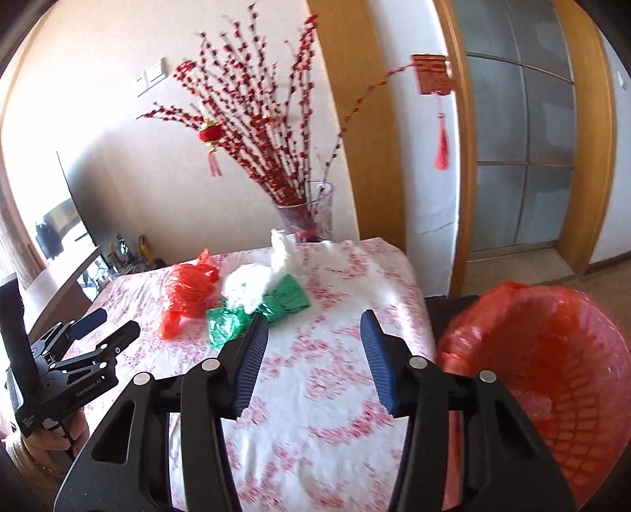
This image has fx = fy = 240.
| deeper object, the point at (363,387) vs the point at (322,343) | the point at (322,343) |
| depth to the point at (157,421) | 5.3 centimeters |
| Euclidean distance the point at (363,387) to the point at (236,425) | 12.4 centimeters |
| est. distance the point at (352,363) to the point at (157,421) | 19.1 centimeters |
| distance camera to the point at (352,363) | 21.5 centimeters |
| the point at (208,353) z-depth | 25.5 centimeters |
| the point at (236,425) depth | 17.8 centimeters |
